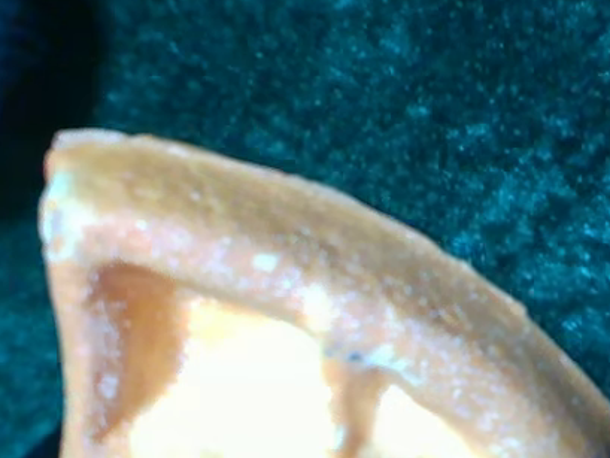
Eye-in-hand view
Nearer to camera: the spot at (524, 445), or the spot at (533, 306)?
spot at (524, 445)
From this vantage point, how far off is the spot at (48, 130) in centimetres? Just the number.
15.9
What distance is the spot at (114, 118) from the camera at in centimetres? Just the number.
15.7
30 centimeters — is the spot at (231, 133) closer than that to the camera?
yes
